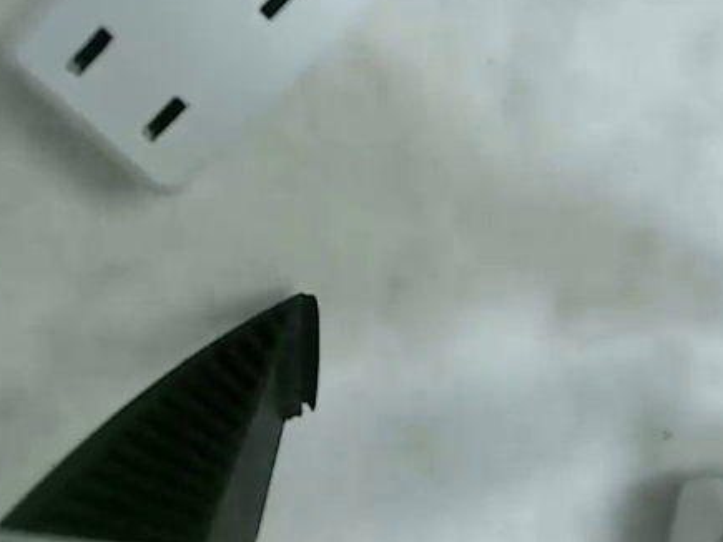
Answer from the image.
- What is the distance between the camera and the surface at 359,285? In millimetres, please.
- 125 millimetres
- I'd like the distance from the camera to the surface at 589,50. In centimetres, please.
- 11.7 centimetres
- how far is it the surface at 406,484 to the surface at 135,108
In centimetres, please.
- 7.7 centimetres
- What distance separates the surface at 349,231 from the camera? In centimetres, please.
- 12.3 centimetres
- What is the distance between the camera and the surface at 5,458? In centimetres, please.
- 13.2 centimetres
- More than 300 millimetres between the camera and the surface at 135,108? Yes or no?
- no
